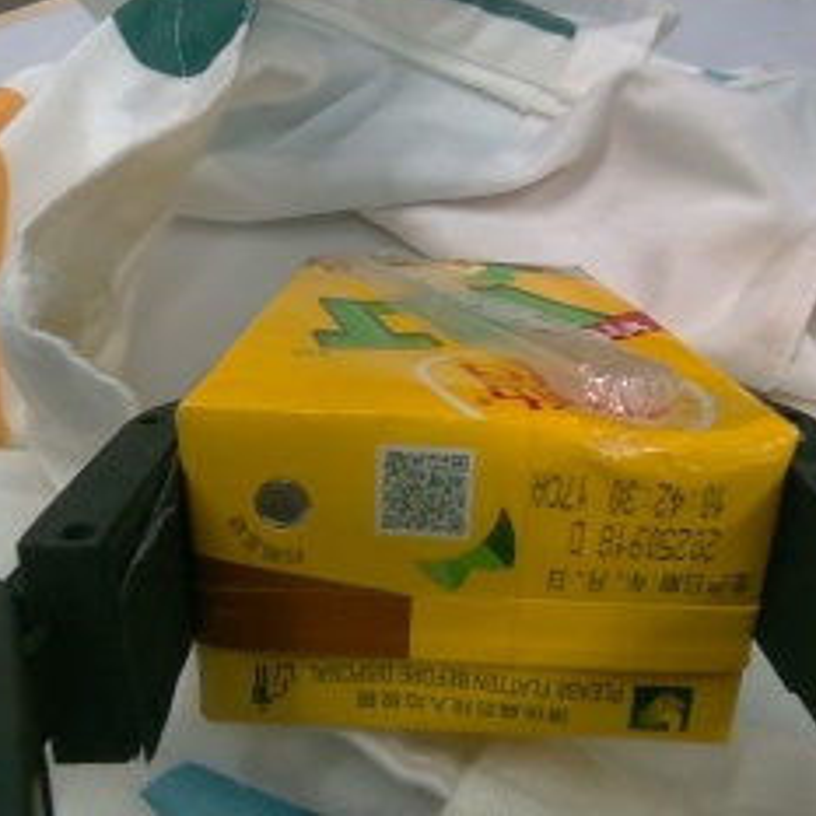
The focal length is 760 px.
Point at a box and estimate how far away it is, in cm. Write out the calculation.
Pixel: (485, 537)
Edge pixels: (187, 485), (775, 509)
Apparent size = √((775 − 187)² + (509 − 485)²) = 588 px
Actual size ≈ 5.8 cm
Distance = focal length × actual size ÷ apparent size = 760 × 5.8 ÷ 588 = 7.5 cm
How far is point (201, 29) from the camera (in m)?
0.165
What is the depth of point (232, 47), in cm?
15.5
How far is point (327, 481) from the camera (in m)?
0.075
